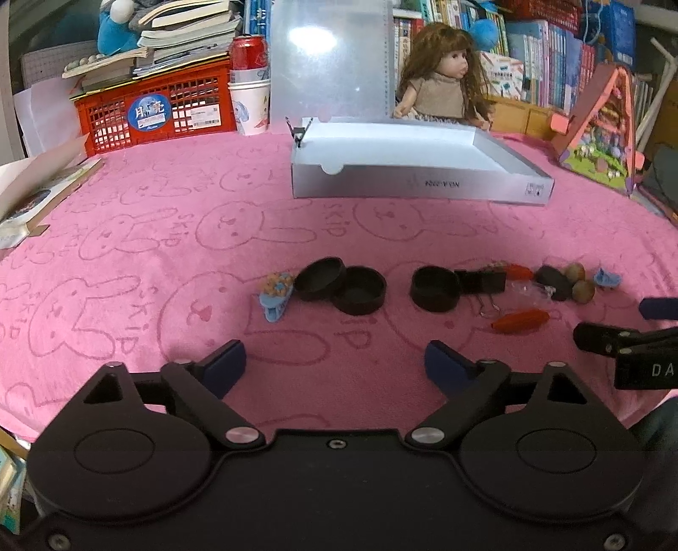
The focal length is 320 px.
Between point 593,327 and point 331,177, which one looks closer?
point 593,327

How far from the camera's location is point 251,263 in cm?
21.8

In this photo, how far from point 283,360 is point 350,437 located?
0.338 feet

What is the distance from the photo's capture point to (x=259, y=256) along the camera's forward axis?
224 millimetres

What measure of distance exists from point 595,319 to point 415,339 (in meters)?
0.150

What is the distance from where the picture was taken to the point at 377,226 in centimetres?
26.0

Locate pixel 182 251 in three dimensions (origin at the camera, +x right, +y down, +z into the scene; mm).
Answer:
(-122, -12, 228)

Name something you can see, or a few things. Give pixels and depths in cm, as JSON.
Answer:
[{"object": "tabletop", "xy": [169, 220], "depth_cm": 26.6}]

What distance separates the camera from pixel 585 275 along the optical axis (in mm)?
218

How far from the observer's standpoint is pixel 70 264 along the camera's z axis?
21.3 cm

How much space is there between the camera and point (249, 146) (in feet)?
1.462

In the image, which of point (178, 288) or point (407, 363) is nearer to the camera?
point (407, 363)

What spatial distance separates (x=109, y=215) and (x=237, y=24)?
40.1 cm

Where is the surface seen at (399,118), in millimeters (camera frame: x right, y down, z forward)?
(106, -254, 492)

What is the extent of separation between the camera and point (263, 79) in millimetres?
451

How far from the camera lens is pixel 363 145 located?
424mm

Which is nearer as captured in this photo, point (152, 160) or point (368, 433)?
point (368, 433)

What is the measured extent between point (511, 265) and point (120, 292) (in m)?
0.283
